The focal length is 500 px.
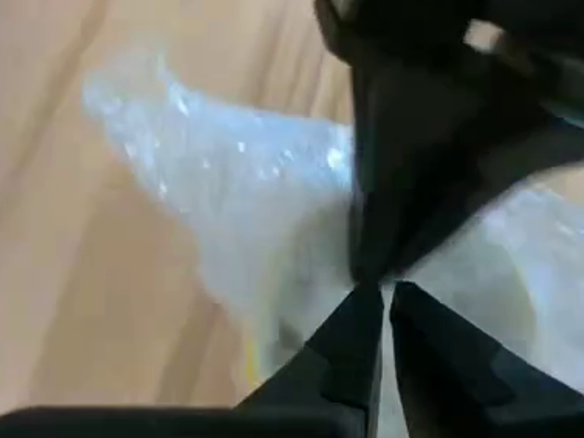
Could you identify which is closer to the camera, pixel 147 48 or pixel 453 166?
pixel 453 166

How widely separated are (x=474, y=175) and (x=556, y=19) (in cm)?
3.5

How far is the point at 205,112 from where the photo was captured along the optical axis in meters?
0.217

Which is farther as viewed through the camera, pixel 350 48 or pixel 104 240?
pixel 104 240

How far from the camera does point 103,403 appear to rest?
0.196 metres

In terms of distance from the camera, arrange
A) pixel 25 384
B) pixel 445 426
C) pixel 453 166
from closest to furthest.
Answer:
1. pixel 445 426
2. pixel 453 166
3. pixel 25 384

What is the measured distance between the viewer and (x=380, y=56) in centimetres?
8.8

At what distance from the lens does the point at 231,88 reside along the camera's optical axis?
0.219 meters

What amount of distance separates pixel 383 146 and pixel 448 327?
44mm

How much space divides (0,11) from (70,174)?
2.98 inches

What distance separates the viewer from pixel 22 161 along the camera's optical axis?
0.694 feet

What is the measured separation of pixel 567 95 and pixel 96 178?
18.1 centimetres

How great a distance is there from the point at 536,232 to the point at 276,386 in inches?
7.34

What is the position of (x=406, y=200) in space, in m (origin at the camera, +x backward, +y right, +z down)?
(-0.116, 0.027, -0.004)

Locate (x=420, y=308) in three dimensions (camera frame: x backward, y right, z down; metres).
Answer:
(-0.088, 0.023, 0.016)

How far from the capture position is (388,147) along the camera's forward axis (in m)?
0.106

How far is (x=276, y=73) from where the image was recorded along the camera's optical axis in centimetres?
22.1

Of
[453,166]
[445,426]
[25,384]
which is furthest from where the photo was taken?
[25,384]

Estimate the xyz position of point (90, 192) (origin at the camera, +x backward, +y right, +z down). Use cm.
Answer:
(-21.0, -7.9, -1.0)

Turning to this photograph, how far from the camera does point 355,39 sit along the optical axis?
8.5 cm

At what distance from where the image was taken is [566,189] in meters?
0.218

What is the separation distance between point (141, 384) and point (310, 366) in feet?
0.487

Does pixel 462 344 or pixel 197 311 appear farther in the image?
pixel 197 311
